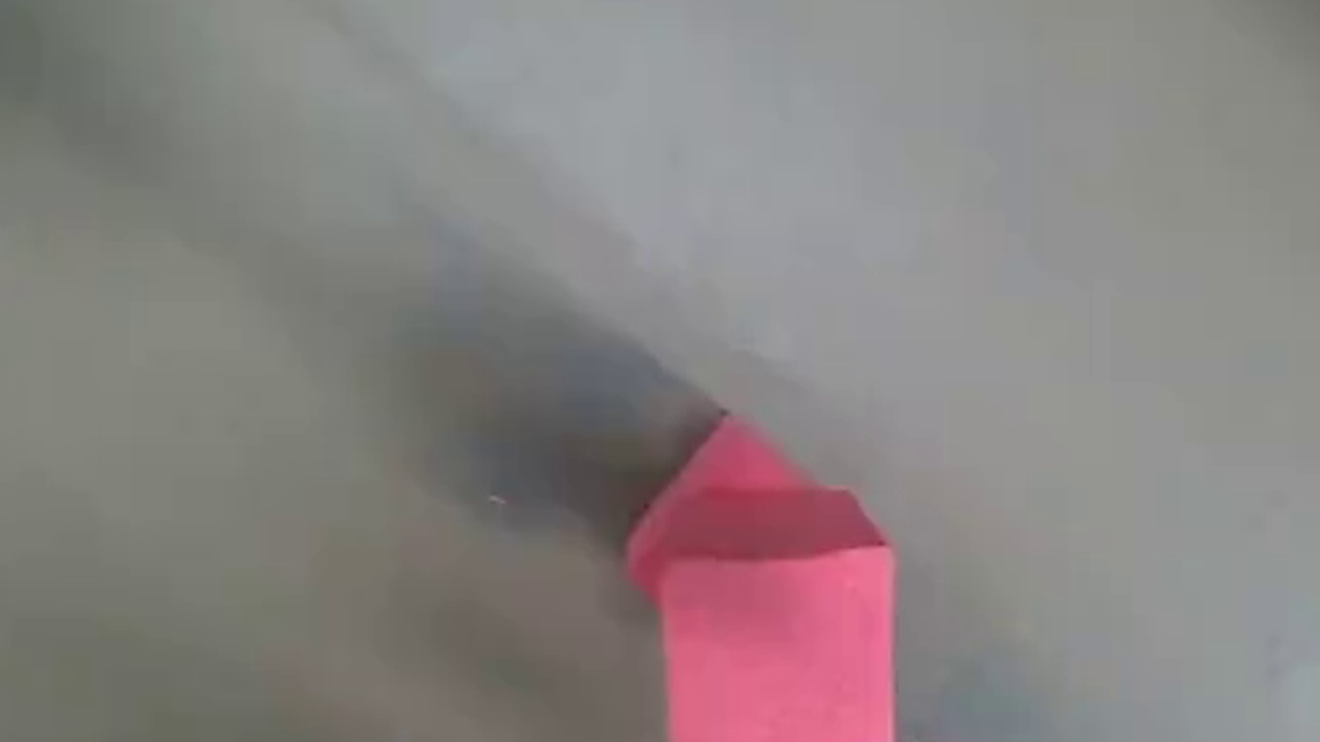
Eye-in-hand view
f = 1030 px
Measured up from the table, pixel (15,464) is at 0.0 inches.
